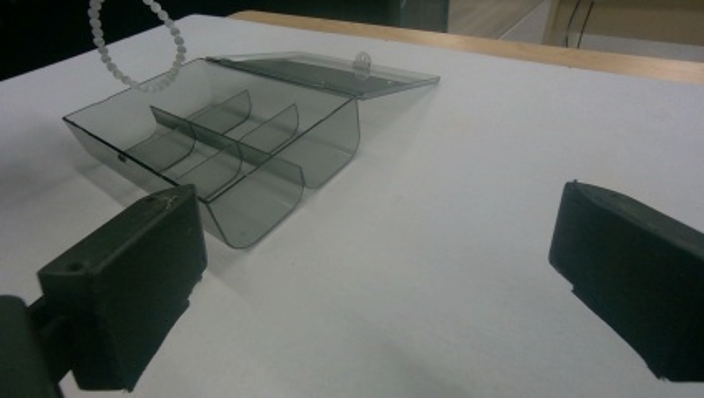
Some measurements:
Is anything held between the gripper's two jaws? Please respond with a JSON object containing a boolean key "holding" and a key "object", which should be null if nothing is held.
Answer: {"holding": false, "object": null}
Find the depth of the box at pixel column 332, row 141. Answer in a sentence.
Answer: The scene depth at the box at pixel column 332, row 141 is 0.232 metres.
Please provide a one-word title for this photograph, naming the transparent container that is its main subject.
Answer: Box
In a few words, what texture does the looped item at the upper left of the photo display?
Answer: Bumpy, like strung beads
